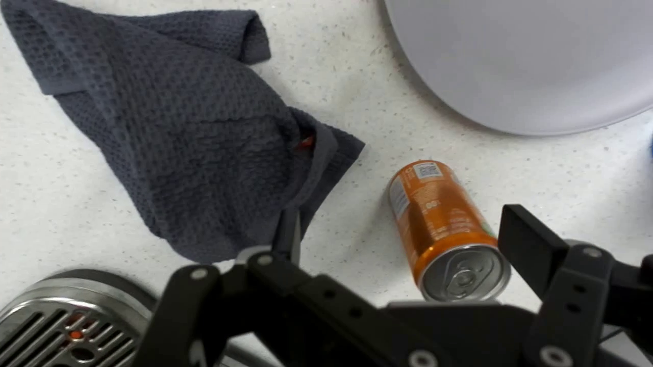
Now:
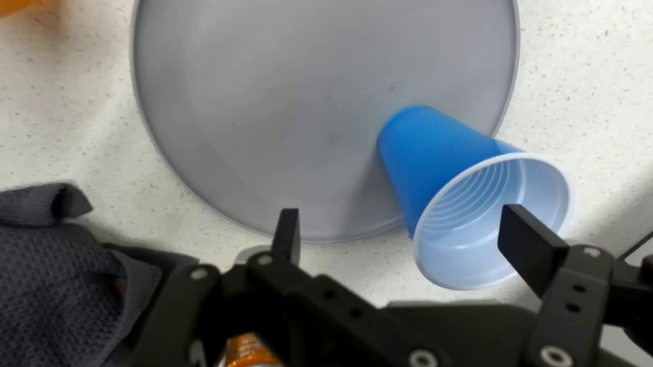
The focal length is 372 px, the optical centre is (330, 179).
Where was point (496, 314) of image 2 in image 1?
on the gripper
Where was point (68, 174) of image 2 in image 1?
[257, 4]
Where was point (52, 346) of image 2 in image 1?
[227, 197]
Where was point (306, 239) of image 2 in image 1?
[502, 128]
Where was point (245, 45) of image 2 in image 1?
out of view
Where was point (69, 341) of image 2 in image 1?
[242, 197]
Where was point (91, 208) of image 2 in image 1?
[269, 55]
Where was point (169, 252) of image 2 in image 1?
[335, 128]
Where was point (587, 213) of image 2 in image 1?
out of view
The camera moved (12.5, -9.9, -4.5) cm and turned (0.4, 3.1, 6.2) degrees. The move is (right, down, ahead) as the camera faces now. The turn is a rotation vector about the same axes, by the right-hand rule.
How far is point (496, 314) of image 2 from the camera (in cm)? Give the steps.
Same point in image 1: it moves with the camera, so can't triangulate
Depth: about 8.9 cm
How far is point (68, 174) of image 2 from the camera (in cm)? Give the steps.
Same point in image 1: (257, 4)
Lens distortion: small
With the camera's turn undone = (257, 4) rotated by (-0.4, -3.1, -6.2) degrees = (218, 15)
Shift in y = 15 - 174 = -159 px
Pixels from centre = 15 - 179 = -164 px
Depth = (focal length * move down - pixels from centre * move ahead) / shift = (372 * (-9.9) - (-164) * (-4.5)) / (-159) = (-3682.8 - 738) / (-159) = -4420.8 / (-159) = 27.8 cm
